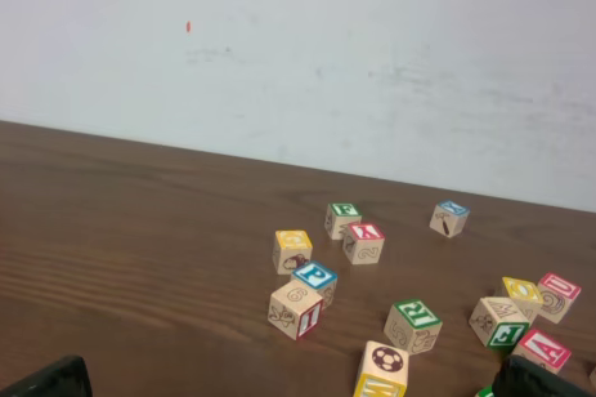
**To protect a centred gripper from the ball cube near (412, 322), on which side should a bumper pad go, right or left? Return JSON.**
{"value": "right"}

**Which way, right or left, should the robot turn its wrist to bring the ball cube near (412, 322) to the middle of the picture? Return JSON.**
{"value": "right"}

